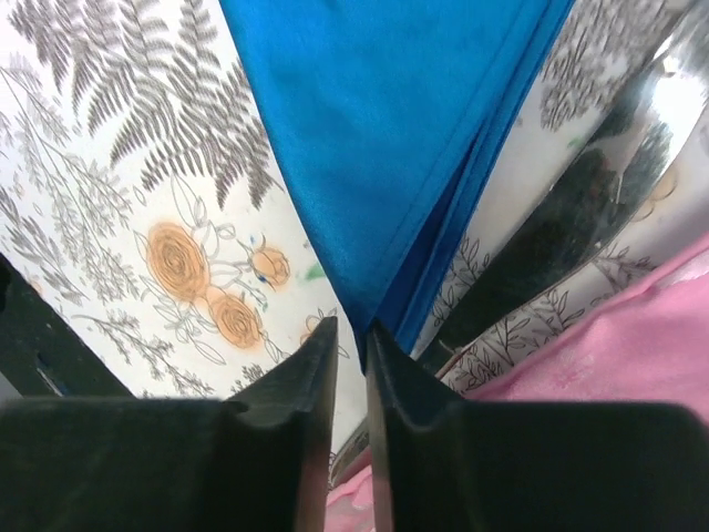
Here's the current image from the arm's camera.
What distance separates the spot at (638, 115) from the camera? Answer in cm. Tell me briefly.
Close to 11.2 cm.
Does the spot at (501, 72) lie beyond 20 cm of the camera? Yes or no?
No.
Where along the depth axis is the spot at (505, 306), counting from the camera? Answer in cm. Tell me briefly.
It's about 14.5 cm away.
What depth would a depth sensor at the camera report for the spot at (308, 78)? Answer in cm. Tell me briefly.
Roughly 14.6 cm.
